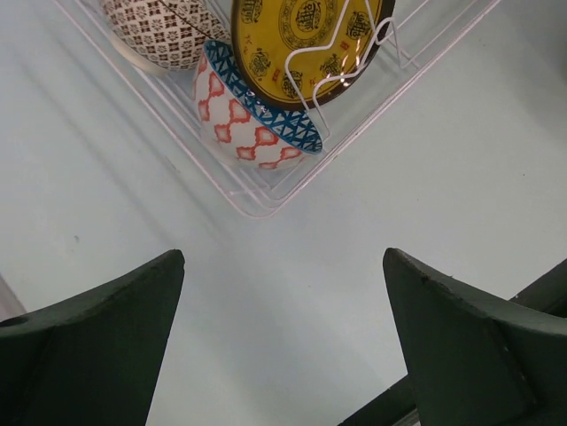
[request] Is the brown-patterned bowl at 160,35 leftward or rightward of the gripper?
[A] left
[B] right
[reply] A
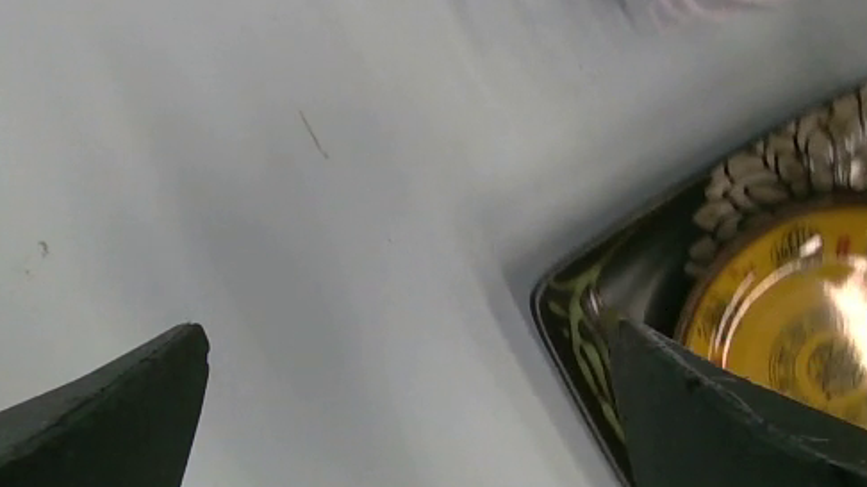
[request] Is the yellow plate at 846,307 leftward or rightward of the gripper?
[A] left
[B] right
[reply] B
